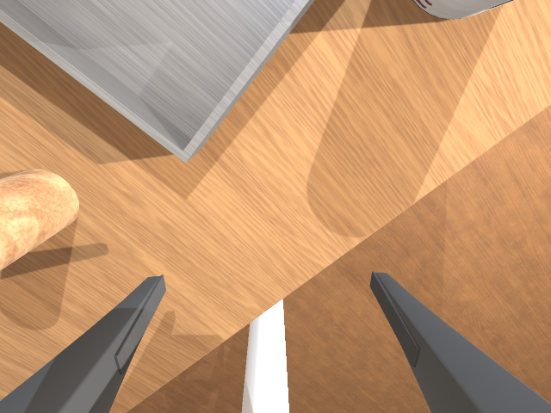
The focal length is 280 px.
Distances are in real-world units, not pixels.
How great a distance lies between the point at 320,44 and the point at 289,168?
0.07 m

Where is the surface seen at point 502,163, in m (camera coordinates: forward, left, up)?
(0.960, -0.772, 0.145)

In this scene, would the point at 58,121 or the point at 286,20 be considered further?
the point at 58,121

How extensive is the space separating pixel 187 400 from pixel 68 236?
1.56m

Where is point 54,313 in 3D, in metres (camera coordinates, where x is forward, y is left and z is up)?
(0.222, 0.174, -0.084)

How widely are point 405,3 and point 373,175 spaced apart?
3.65 inches

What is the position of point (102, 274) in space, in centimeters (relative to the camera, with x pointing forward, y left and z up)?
(20.9, 12.8, -5.0)

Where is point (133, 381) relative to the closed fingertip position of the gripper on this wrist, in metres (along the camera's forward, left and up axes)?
(0.133, 0.124, -0.126)

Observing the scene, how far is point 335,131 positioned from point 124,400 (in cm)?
30.1

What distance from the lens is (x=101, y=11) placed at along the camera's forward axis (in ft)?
0.47

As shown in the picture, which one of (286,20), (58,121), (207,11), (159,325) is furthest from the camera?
(159,325)

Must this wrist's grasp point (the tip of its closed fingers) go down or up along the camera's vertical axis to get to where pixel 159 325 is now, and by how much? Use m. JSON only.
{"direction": "down", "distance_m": 0.065}

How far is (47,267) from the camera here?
8.10 inches

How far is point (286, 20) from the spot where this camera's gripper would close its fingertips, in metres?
0.11

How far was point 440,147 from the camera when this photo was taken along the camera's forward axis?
176 millimetres

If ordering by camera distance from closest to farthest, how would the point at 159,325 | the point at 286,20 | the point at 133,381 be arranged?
the point at 286,20 < the point at 159,325 < the point at 133,381

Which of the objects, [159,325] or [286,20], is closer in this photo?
[286,20]

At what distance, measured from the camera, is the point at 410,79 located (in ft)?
0.53

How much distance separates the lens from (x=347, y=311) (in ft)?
3.93

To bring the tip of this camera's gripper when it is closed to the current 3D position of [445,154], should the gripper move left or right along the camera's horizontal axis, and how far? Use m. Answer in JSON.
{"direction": "right", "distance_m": 0.110}

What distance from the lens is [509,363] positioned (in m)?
1.33

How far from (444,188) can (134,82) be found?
107.3 centimetres

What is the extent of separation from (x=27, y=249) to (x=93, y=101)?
8.9cm

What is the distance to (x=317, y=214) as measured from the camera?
0.19m

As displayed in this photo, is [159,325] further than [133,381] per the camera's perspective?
No

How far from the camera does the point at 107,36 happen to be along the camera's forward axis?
0.486 feet

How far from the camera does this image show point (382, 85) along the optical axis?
16.2 cm
